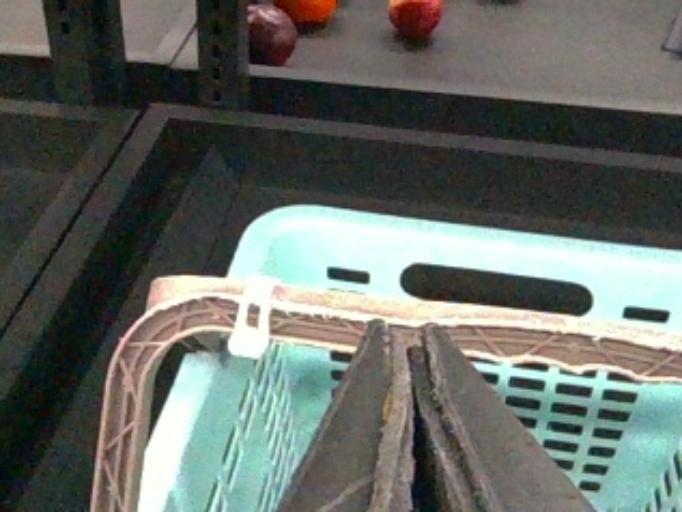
### How much farther into the scene does the handle seen at (605,360) lie than pixel (315,450)?
7.0 inches

### Find the distance between pixel (125,112) and the camera.
34.1 inches

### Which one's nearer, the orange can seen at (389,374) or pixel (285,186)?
not in frame

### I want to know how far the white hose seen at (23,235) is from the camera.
no white hose visible

